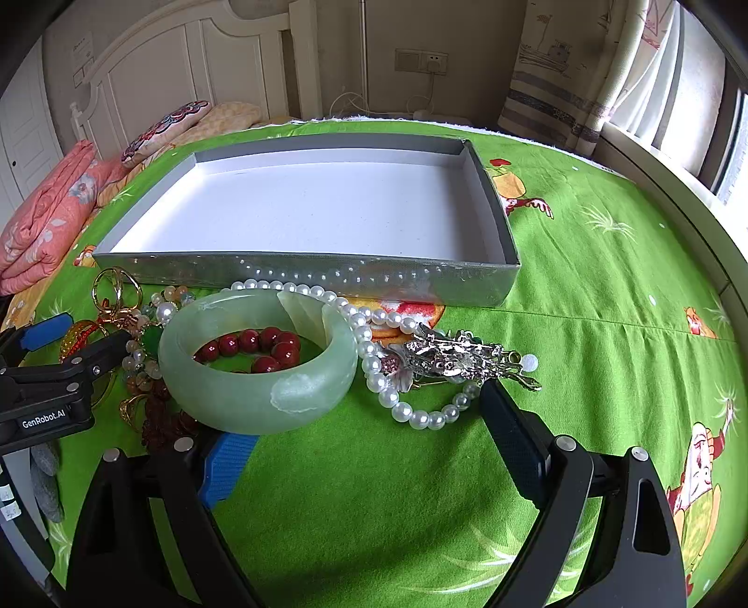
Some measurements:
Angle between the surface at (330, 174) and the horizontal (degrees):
1
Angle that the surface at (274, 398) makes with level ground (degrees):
39
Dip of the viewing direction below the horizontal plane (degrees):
52
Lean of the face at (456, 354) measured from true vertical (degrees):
82
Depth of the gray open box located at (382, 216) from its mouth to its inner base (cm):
3.0
